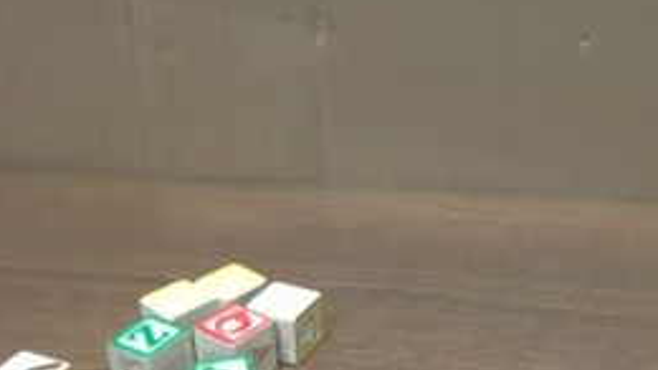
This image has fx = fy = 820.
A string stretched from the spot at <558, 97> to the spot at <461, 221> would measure 4.4 in.
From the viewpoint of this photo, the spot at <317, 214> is 24.1 in away.
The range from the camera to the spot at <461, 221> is 23.1 in.
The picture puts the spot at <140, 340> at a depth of 16.2 in.
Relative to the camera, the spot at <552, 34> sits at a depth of 22.1 in.
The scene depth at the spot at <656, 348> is 17.0 in.
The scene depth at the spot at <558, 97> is 22.8 in.
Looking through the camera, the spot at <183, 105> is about 25.9 in away.
